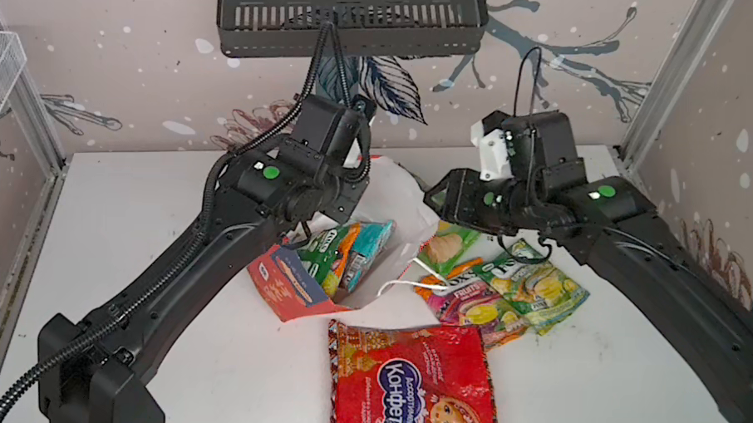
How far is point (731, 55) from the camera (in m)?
1.01
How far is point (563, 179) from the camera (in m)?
0.62
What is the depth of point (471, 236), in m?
1.05
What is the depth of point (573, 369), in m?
0.95
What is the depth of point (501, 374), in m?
0.94
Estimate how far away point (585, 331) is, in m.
0.99
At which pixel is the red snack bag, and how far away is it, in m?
(417, 393), 0.853 m
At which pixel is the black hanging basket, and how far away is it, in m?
(254, 17), 0.954 m
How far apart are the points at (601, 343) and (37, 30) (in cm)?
108.7
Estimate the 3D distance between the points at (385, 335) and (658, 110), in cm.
71.6
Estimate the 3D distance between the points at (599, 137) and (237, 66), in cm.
74.2
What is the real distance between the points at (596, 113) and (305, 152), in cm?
83.2
